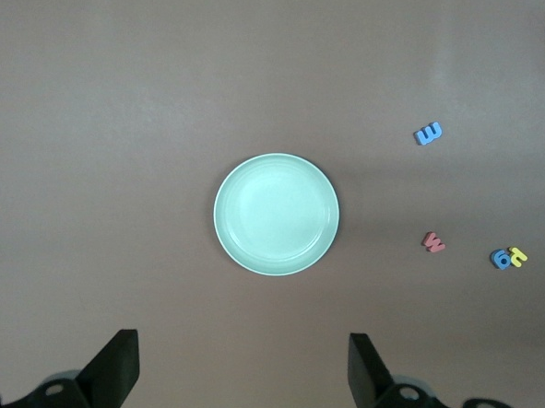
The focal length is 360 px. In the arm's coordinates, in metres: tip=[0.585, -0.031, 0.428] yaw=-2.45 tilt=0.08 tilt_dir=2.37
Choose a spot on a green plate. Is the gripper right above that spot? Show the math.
Green plate: at (278, 215)
Going straight down, the gripper lands at: (258, 210)
Offset right in the picture ≈ 0.033 m
Offset up in the picture ≈ -0.008 m
Picture right, in the arm's axes = (cos(yaw), sin(yaw)) = (cos(-2.45), sin(-2.45)) = (-0.770, -0.638)
Picture up, in the arm's axes = (-sin(yaw), cos(yaw)) = (0.638, -0.770)
Move = offset right × picture right + offset up × picture up = 0.033 × (-0.770, -0.638) + (-0.008) × (0.638, -0.770) = (-0.031, -0.015) m
Goal = tip + move = (0.585, -0.031) + (-0.031, -0.015) = (0.554, -0.046) m
Length of the move = √((-0.031)² + (-0.015)²) = 0.034 m
Lined up (within 0.02 m)? 0.034 ≥ 0.02, so no
